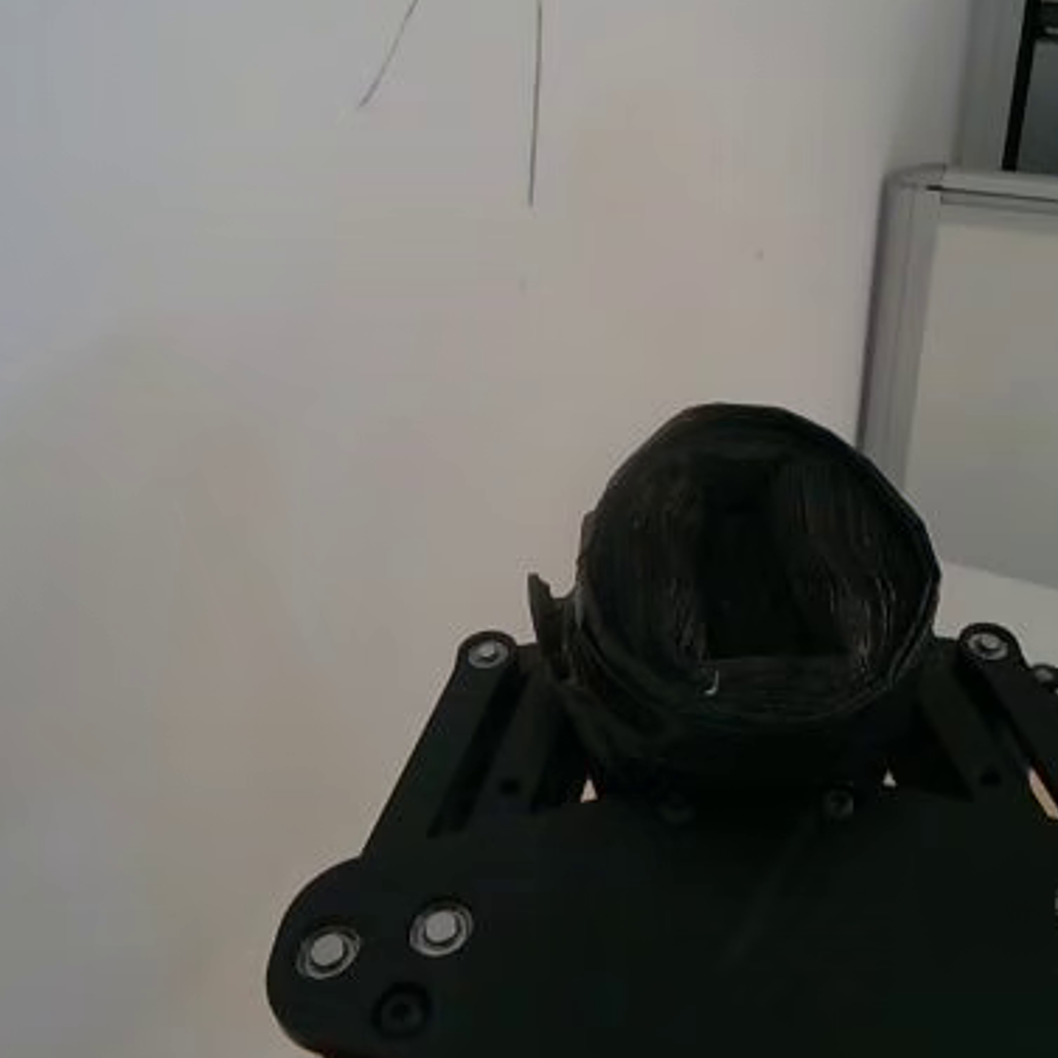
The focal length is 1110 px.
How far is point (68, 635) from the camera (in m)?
0.23
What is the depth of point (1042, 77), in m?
1.28
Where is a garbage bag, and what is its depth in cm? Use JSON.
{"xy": [753, 585], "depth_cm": 14.5}
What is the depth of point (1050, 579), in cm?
104.6
